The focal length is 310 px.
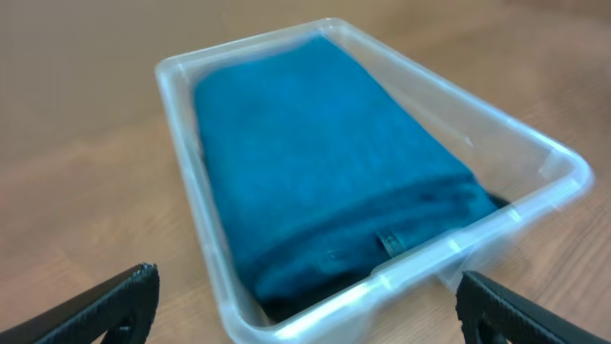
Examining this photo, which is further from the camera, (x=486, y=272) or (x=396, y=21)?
(x=396, y=21)

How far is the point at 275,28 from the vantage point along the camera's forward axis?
23.58 inches

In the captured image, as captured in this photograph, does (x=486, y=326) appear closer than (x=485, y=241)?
Yes

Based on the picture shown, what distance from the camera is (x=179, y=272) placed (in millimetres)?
335

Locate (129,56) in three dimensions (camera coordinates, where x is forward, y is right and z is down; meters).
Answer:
(0.498, -0.288, -0.188)

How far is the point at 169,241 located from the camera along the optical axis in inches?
14.43

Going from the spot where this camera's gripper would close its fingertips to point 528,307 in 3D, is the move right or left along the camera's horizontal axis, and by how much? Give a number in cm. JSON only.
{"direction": "right", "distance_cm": 5.1}

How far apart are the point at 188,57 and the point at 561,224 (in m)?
0.499

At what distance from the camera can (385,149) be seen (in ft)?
0.902

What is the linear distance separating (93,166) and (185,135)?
277 millimetres

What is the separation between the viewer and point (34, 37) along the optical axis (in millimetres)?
427

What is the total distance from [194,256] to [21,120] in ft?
1.240

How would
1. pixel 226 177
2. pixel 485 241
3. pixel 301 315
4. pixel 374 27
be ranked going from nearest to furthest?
pixel 301 315
pixel 485 241
pixel 226 177
pixel 374 27

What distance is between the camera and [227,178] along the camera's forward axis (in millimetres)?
259

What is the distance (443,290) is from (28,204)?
21.19 inches

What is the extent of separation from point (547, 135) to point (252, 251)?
0.472 m

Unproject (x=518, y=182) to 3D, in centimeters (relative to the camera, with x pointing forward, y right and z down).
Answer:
(27.4, 18.9, 0.9)

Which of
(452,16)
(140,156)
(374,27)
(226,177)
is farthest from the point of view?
(452,16)

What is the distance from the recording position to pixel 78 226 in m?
0.391

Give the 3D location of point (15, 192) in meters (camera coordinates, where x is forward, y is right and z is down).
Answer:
(0.445, -0.422, 0.028)

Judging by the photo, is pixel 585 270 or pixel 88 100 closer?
pixel 585 270

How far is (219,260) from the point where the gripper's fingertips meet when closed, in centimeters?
11.4

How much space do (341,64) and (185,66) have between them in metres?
0.209

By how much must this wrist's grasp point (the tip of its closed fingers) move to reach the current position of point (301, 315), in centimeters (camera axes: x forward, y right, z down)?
(6.7, -0.2, 4.1)

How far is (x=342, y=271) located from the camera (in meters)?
0.245

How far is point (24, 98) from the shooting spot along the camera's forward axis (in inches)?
18.05

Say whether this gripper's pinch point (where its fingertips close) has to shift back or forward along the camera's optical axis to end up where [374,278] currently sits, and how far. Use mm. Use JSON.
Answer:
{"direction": "forward", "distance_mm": 81}
